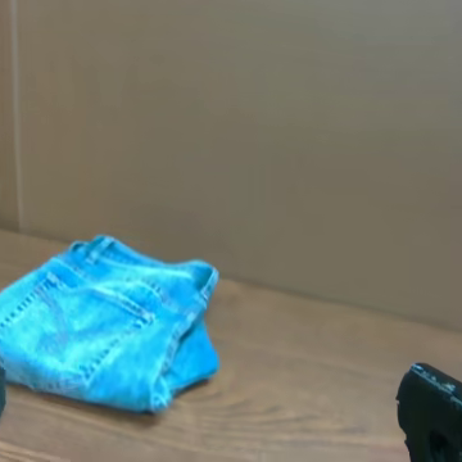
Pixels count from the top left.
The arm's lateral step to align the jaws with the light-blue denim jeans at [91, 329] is 12cm to the left.
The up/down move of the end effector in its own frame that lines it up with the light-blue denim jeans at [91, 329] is 21cm down.
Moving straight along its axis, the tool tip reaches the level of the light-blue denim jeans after 27cm.
